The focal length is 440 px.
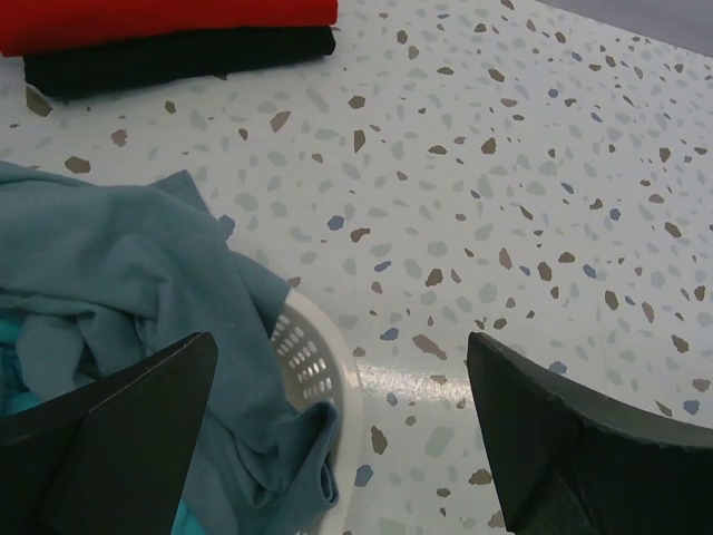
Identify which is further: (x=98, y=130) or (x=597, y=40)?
(x=597, y=40)

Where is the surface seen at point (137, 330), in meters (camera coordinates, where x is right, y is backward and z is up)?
(-0.119, -0.227, -0.031)

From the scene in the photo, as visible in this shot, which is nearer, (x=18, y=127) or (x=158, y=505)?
(x=158, y=505)

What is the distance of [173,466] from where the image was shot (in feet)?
0.38

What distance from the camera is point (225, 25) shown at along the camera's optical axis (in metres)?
0.35

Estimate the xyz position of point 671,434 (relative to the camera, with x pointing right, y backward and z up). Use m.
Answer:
(0.047, -0.066, -0.025)

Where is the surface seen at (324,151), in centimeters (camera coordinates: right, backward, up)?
(-3.5, -39.1, 10.8)

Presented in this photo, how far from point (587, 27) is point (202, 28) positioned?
0.48 meters

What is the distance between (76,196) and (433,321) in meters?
0.26

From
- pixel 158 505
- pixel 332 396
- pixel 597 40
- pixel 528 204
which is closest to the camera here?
pixel 158 505

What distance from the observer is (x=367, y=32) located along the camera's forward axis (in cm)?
45.7

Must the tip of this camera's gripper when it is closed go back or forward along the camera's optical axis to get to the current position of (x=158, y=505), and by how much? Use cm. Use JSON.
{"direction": "back", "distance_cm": 4.2}

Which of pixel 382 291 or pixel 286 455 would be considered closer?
pixel 286 455

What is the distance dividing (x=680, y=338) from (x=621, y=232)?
114 millimetres

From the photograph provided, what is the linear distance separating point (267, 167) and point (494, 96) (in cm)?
26.2

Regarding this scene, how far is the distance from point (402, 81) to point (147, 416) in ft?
1.38

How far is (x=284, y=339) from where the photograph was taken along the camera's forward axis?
10.83 inches

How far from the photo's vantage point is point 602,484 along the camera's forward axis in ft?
0.22

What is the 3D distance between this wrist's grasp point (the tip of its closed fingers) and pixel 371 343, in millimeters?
190

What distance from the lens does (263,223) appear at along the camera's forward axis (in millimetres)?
352

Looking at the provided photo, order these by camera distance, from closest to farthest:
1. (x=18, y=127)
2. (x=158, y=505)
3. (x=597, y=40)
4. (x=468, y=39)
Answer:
1. (x=158, y=505)
2. (x=18, y=127)
3. (x=468, y=39)
4. (x=597, y=40)

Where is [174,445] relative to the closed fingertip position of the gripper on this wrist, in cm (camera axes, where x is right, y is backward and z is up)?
(-4.2, 3.3, -2.2)

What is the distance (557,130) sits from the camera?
46.9cm

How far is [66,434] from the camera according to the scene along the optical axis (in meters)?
0.07

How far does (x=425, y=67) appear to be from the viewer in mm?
458

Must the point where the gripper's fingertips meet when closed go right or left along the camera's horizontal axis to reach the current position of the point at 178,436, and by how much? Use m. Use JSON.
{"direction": "left", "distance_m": 0.043}

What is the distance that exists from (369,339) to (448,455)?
0.10 m
